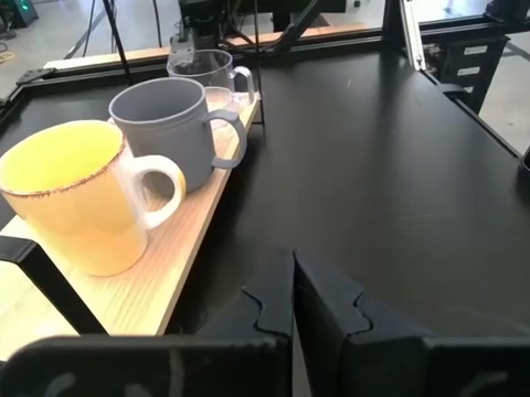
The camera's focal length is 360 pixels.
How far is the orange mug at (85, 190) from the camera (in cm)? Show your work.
Real size ~ 11.1 cm
Edge pixels: (21, 142), (147, 237)
Size in pixels = sqrt((147 - 21)**2 + (237 - 142)**2) = 158 px
Depth = focal length * real size / size in pixels = 360 * 11.1 / 158 = 25.3 cm
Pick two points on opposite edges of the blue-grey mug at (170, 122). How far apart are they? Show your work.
Real size ~ 12.6 cm
Edge pixels: (127, 89), (230, 168)
Size in pixels = sqrt((230 - 127)**2 + (168 - 89)**2) = 130 px
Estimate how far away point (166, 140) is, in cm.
29.9
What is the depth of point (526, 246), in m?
0.326
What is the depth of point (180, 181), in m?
0.262
